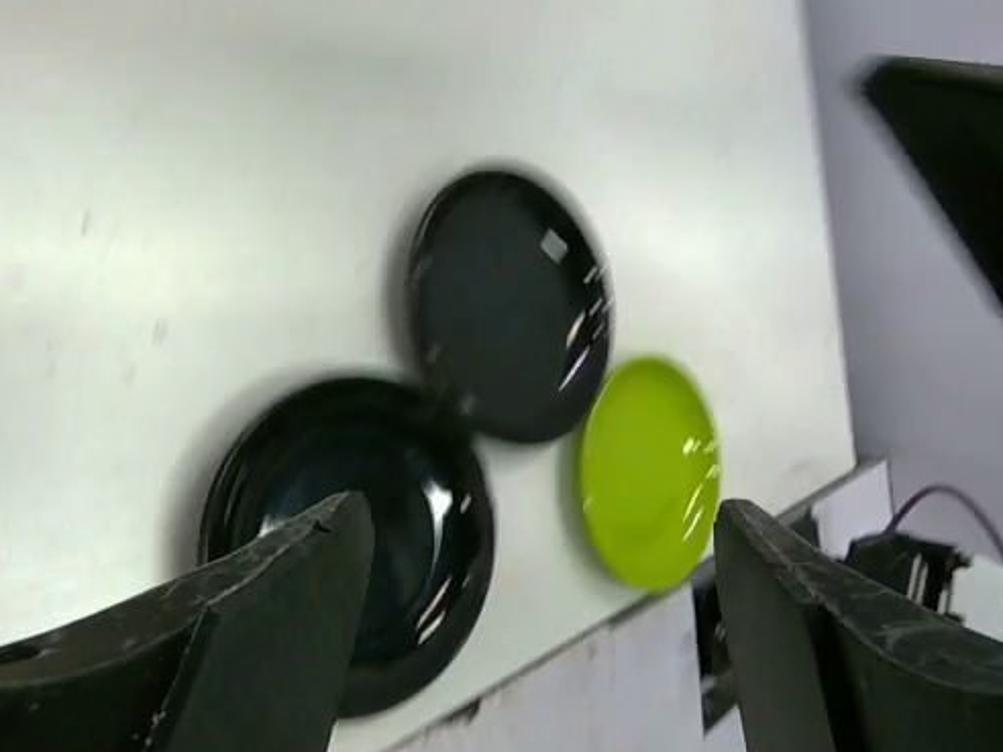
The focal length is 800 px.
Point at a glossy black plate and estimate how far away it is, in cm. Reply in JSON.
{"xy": [508, 298], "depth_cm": 43.7}
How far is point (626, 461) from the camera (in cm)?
51.2
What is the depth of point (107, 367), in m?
0.288
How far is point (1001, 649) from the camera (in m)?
0.078
